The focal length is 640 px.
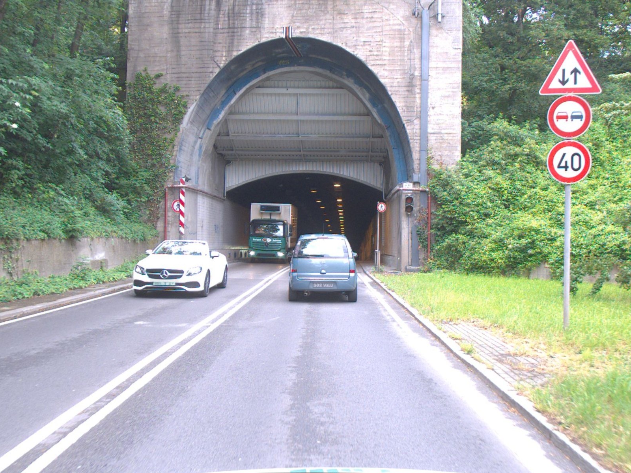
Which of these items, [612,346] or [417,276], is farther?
[417,276]

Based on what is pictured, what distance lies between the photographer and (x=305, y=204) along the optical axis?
6485cm

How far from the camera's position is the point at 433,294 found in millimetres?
15374

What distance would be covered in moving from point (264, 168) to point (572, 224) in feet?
66.1

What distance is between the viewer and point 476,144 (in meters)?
32.1

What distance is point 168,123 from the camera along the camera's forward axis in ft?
98.0

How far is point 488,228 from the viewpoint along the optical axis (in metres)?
25.3

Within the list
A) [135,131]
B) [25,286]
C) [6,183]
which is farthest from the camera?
[135,131]

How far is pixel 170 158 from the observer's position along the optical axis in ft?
98.0

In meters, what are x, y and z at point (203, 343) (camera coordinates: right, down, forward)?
(-1.61, 1.45, 9.12)

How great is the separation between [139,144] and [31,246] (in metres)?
14.2

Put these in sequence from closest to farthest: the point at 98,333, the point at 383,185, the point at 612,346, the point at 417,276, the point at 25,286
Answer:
the point at 612,346 → the point at 98,333 → the point at 25,286 → the point at 417,276 → the point at 383,185

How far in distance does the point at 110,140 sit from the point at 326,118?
453 inches

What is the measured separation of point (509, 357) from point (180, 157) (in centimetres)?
2422

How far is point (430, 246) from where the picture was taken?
2828cm

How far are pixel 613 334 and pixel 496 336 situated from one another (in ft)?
5.62

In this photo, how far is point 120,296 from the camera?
15.9 m

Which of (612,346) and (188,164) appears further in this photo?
(188,164)

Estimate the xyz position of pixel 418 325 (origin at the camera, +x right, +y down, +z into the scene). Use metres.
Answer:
(1.84, 1.52, 11.40)

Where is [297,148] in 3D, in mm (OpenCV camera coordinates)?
(-999, -4799, 36506)

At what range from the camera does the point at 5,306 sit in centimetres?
1274

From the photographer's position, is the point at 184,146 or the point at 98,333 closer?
the point at 98,333

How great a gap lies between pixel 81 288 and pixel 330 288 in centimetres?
688
